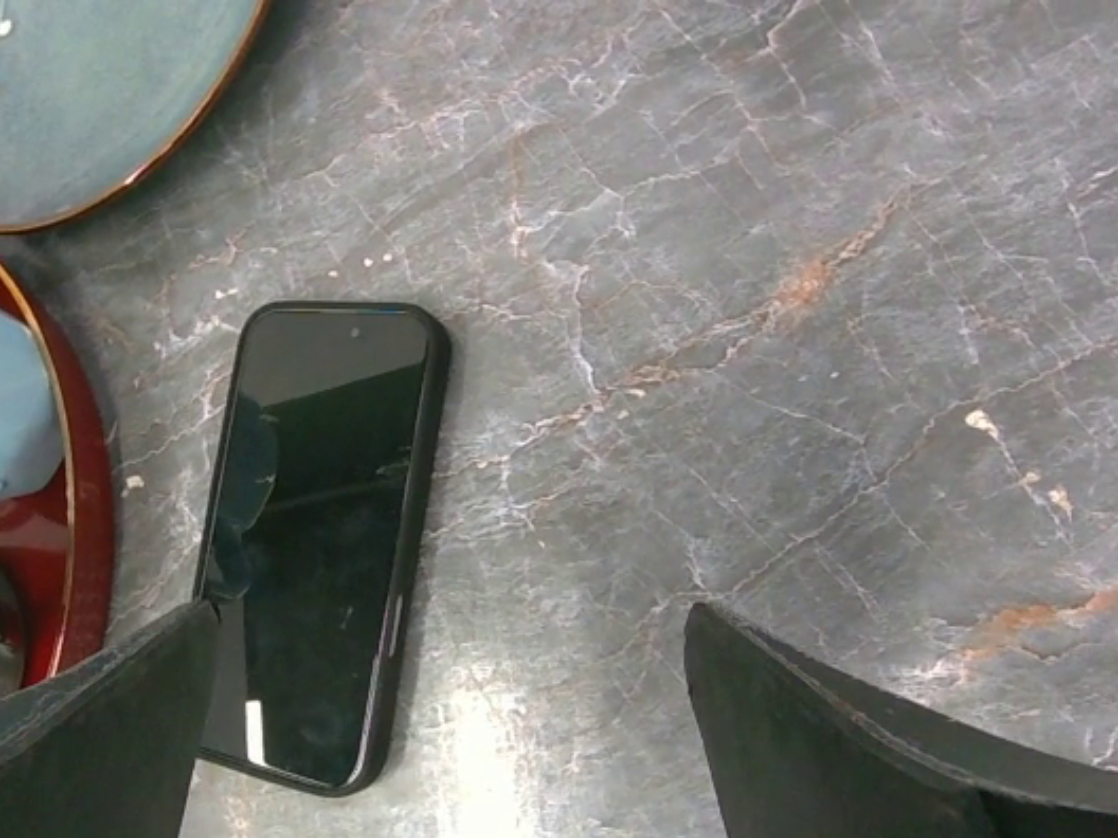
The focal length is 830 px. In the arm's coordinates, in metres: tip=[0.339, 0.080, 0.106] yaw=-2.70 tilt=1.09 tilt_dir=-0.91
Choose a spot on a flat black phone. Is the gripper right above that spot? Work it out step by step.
Flat black phone: at (316, 542)
Going straight down, the gripper lands at: (579, 636)
Offset right in the image ≈ -0.079 m
Offset up in the image ≈ 0.030 m
Image right, in the arm's axes = (cos(yaw), sin(yaw)) = (cos(-2.70), sin(-2.70)) = (-0.904, -0.427)
Image up, in the arm's axes = (-sin(yaw), cos(yaw)) = (0.427, -0.904)
Move = offset right × image right + offset up × image up = -0.079 × (-0.904, -0.427) + 0.030 × (0.427, -0.904) = (0.084, 0.007) m
Goal = tip + move = (0.339, 0.080) + (0.084, 0.007) = (0.423, 0.087) m
Distance to move = √(0.084² + 0.007²) = 0.084 m
Lined up (within 0.02 m)? 0.084 ≥ 0.02, so no
